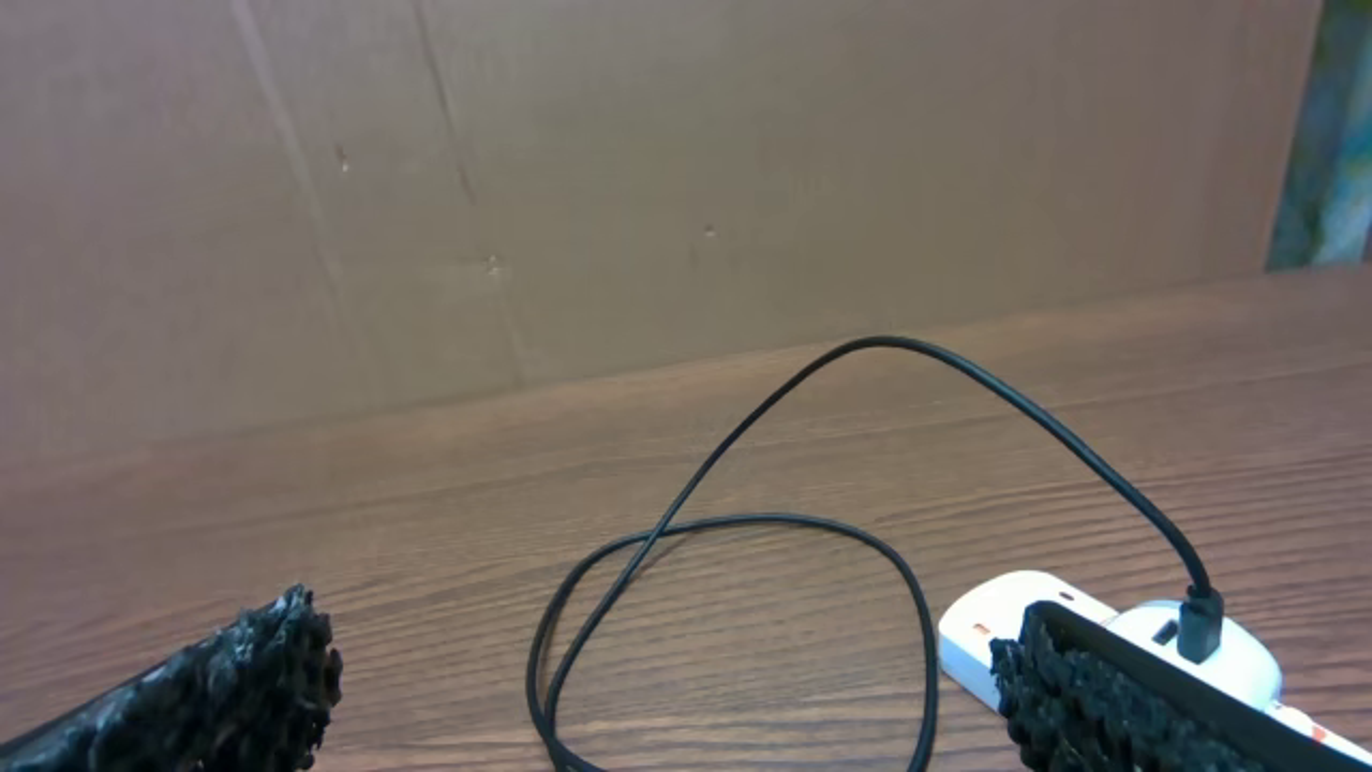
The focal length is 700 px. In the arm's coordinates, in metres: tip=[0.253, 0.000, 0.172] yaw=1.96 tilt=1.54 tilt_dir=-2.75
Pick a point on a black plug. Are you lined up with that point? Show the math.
Black plug: at (1203, 610)
Going straight down, the gripper lands: below the image
Error right in the image ~ 0.147 m
Error up in the image ~ 0.094 m
Image right, in the arm's axes = (cos(yaw), sin(yaw)) = (cos(1.96), sin(1.96)) = (-0.379, 0.925)
Image up, in the arm's axes = (-sin(yaw), cos(yaw)) = (-0.925, -0.379)
Move = error right * image right + error up * image up = 0.147 * (-0.379, 0.925) + 0.094 * (-0.925, -0.379) = (-0.143, 0.100) m
Goal = tip + move = (0.253, 0.000) + (-0.143, 0.100) = (0.110, 0.100) m
Length of the move = sqrt((-0.143)**2 + 0.100**2) = 0.174 m
Lined up (within 0.02 m)? 0.174 >= 0.02, so no
